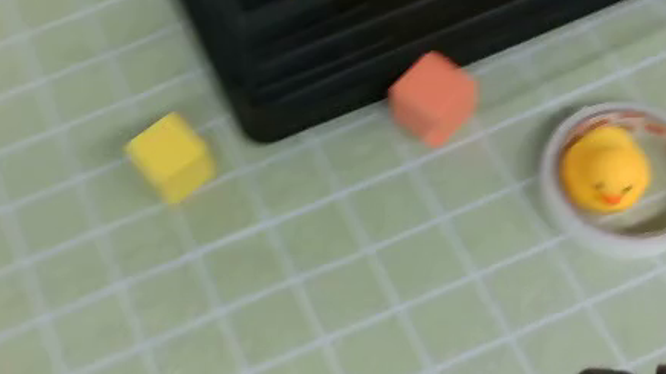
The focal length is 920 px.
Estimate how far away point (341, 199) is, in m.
0.57
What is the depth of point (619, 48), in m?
0.60
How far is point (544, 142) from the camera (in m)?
0.57
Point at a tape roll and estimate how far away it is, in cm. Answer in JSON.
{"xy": [648, 237], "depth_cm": 53.0}
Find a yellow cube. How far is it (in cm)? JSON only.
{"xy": [170, 153], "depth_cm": 55.9}
